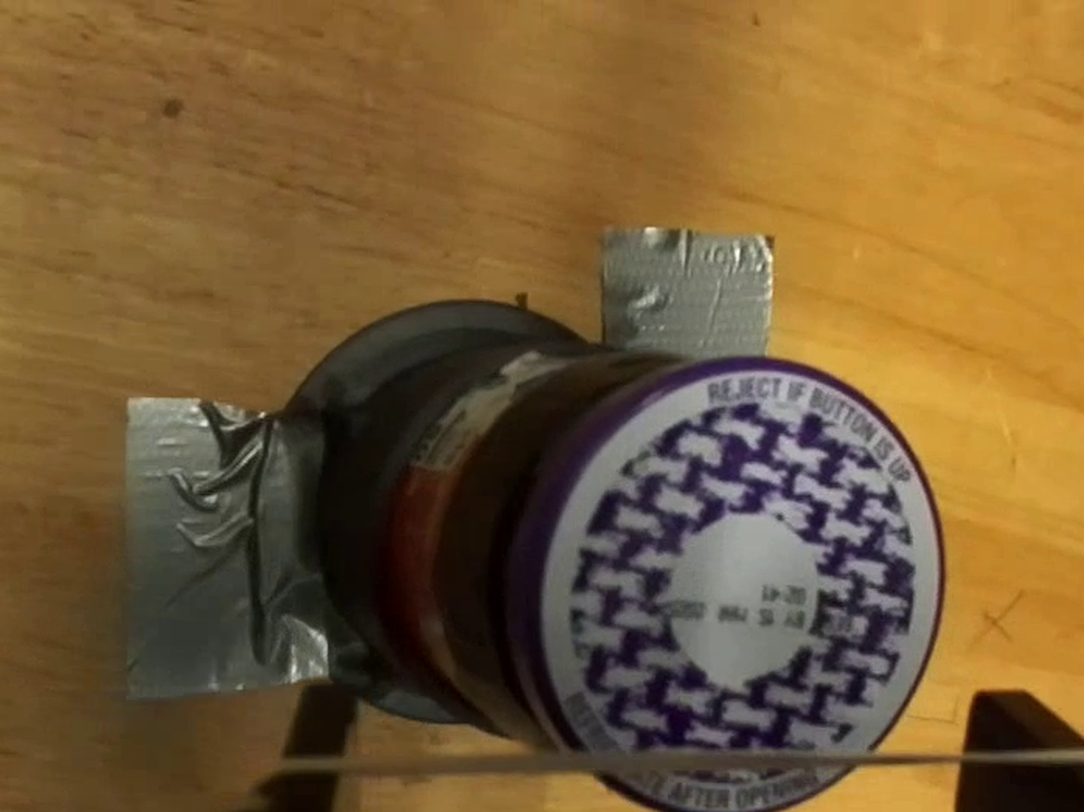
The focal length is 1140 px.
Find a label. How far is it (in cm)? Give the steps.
Position in the image: (736, 615)
Endpoints: (735, 360), (735, 749)
Size in the image = 749 - 360 = 389 px
Physical size ≈ 5.7 cm
Depth = focal length × physical size / size in the image = 1140 × 5.7 / 389 = 16.7 cm
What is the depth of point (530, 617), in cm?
16.6
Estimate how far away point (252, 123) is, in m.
0.258
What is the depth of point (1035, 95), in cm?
31.2
